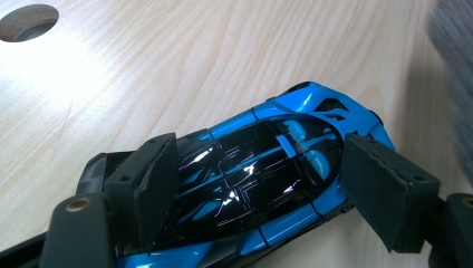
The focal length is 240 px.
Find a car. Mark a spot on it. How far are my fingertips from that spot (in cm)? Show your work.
Where the fingertips would meet: at (257, 150), depth ≈ 11.4 cm
Car: at (260, 192), depth ≈ 10.2 cm
Forward = object depth - fingertip depth = 10.2 - 11.4 = -1.2 cm
Right of the fingertips ≈ 0.0 cm
Down from the fingertips ≈ 1.7 cm
Straight-line distance = √(forward² + right² + down²) = √((-1.2)² + 0.0² + 1.7²) = 2.1 cm
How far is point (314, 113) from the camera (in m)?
0.12
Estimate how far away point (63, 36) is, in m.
0.19
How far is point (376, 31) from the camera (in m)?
0.19
